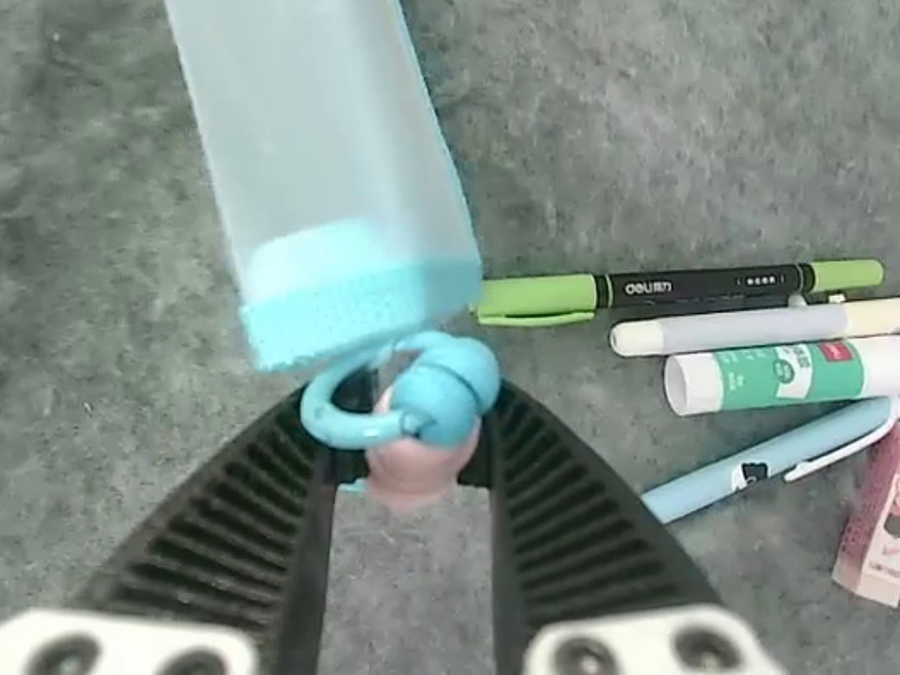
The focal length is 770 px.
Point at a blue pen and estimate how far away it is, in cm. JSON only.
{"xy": [765, 453], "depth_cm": 26.0}
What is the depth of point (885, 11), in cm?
27.1
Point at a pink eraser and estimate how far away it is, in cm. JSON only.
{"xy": [892, 513], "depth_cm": 25.8}
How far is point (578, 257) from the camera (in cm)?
25.7
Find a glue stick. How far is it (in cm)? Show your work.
Location: (793, 373)
Opposite edges: (792, 345), (797, 401)
Span in pixels = sqrt((797 - 792)^2 + (401 - 345)^2) = 56 px
True span ≈ 1.8 cm
Distance from the camera = focal length * true span / span in pixels = 770 * 1.8 / 56 = 24.8 cm
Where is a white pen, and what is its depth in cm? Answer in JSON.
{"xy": [810, 320], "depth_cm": 26.0}
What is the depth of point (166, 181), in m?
0.242
